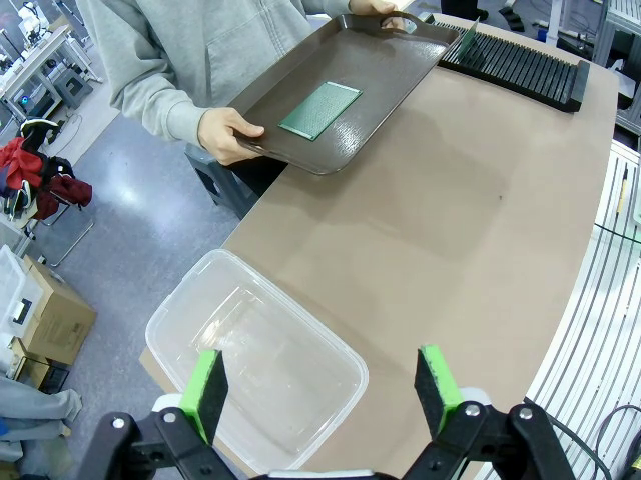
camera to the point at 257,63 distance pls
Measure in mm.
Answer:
approx. 660 mm
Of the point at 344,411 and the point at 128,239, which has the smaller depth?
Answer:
the point at 344,411
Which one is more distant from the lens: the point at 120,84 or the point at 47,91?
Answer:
the point at 47,91
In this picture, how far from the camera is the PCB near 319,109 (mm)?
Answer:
approx. 553 mm
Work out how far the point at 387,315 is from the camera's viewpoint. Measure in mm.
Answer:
approx. 547 mm
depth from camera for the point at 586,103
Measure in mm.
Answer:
approx. 627 mm
